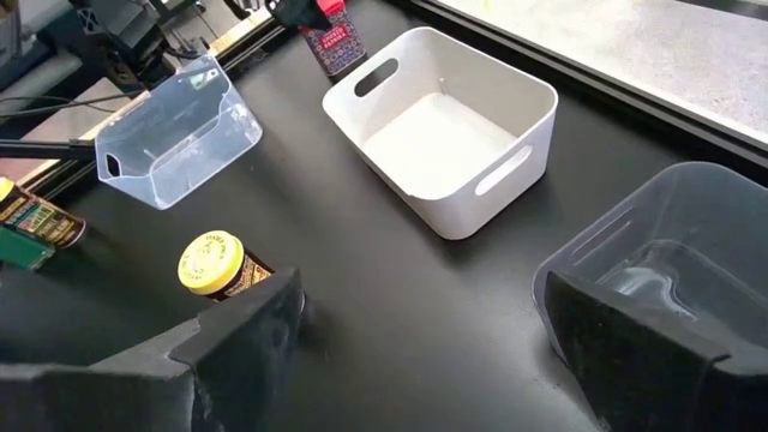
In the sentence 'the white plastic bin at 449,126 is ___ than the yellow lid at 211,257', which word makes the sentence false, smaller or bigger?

smaller

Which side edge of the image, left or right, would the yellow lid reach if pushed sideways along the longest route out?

right

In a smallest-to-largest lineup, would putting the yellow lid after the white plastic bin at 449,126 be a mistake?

yes

